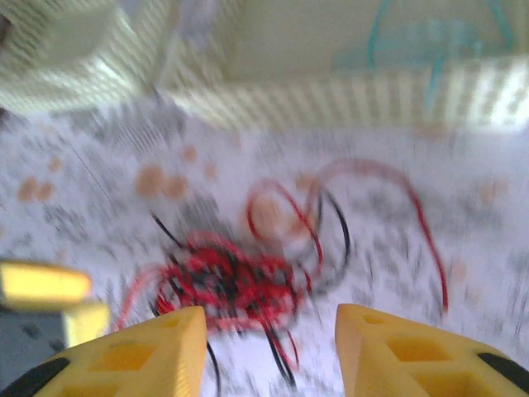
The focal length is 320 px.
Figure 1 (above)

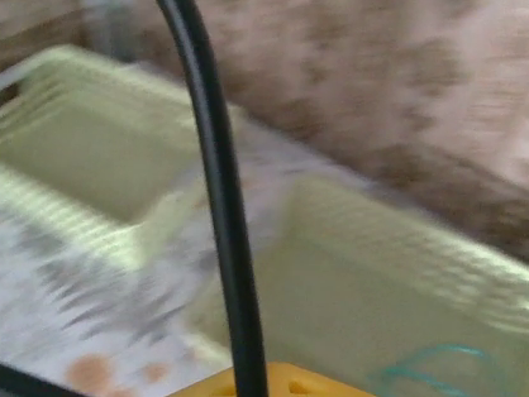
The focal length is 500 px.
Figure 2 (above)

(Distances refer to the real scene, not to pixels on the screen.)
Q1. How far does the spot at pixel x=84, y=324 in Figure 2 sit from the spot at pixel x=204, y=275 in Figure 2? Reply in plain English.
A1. The distance from the spot at pixel x=204, y=275 in Figure 2 to the spot at pixel x=84, y=324 in Figure 2 is 12.5 cm.

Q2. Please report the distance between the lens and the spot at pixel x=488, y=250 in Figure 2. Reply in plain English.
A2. The spot at pixel x=488, y=250 in Figure 2 sits 44.8 cm from the camera.

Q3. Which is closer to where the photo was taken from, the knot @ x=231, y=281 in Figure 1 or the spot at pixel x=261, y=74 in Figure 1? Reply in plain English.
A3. Of the two, the knot @ x=231, y=281 in Figure 1 and the spot at pixel x=261, y=74 in Figure 1, the one nearest the camera is the knot @ x=231, y=281 in Figure 1.

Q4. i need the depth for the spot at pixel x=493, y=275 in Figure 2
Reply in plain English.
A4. Measured from the camera, the spot at pixel x=493, y=275 in Figure 2 is 45.7 cm away.

